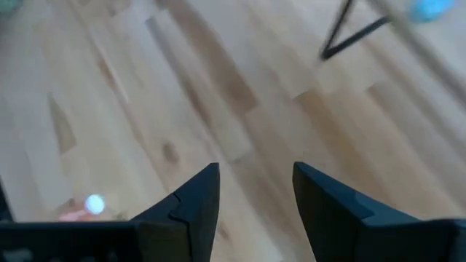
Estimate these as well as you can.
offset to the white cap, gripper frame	Left 21cm, then down 16cm, then forward 18cm
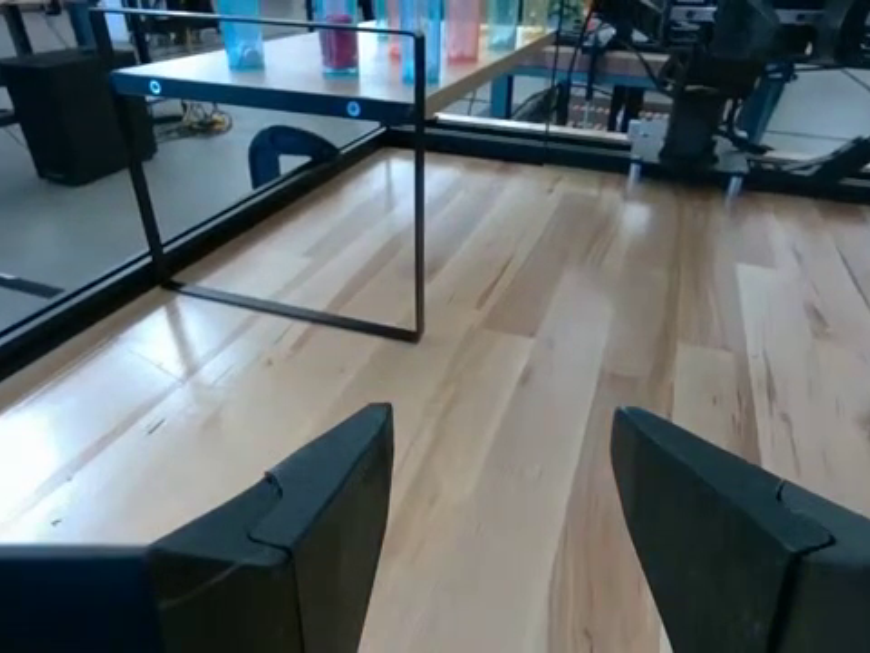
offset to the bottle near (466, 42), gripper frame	Left 1cm, then up 11cm, then forward 37cm
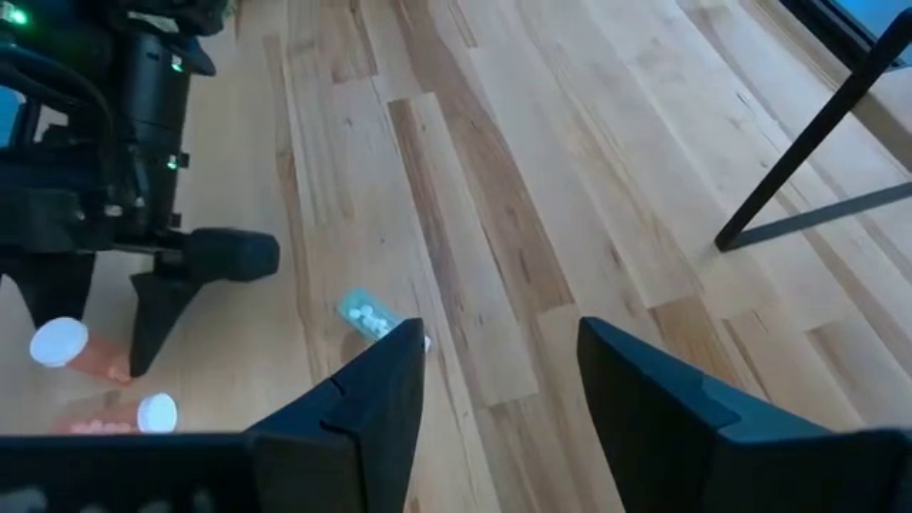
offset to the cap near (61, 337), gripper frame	Left 24cm, then down 8cm, then forward 13cm
